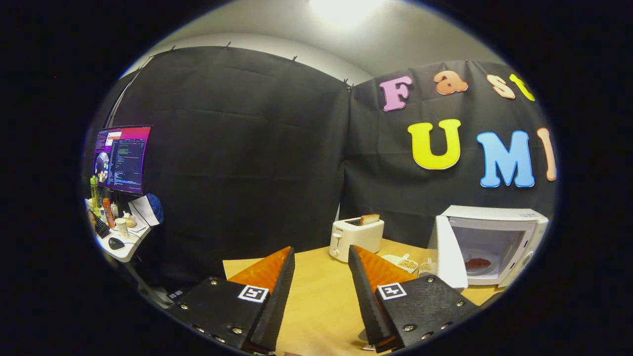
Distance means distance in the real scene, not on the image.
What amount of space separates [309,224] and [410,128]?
0.874 m

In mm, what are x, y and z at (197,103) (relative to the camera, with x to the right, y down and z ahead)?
(-641, -476, 541)

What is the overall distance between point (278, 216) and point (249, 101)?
0.740 meters

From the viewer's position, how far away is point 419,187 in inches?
27.97

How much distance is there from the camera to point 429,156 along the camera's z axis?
680 millimetres

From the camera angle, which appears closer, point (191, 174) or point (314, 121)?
point (191, 174)

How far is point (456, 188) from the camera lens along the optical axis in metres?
0.556

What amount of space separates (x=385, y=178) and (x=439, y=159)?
33.3 cm

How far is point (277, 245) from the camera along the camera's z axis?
32.72 inches

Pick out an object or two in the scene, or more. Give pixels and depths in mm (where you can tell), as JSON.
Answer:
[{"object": "white toaster", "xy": [356, 238], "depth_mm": 503}, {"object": "food", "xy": [477, 263]}, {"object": "microwave", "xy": [494, 244]}, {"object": "little cup", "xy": [426, 267]}]

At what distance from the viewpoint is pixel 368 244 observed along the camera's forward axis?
0.544m

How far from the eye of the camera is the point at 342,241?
0.497 m

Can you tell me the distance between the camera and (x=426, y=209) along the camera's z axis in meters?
0.671

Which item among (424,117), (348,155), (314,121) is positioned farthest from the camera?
(348,155)

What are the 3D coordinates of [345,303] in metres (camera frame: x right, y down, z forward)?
(0.057, 0.327, 0.280)

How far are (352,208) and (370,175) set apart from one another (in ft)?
0.876

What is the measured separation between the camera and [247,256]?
735 mm

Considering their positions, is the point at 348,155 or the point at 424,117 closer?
the point at 424,117
